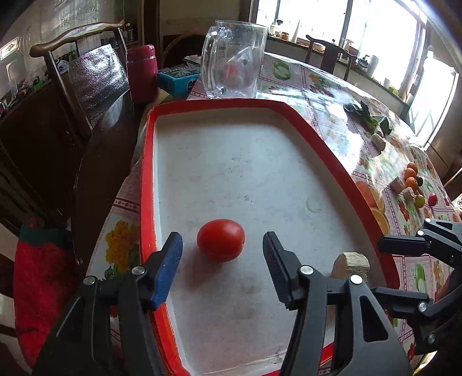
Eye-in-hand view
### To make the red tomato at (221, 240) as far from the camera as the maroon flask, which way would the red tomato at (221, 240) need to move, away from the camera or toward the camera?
Away from the camera.

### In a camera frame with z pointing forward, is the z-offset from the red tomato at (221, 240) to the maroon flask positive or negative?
Positive.

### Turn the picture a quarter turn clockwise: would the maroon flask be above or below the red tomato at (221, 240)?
Above.

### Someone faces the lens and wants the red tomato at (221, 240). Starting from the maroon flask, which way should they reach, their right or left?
Left.

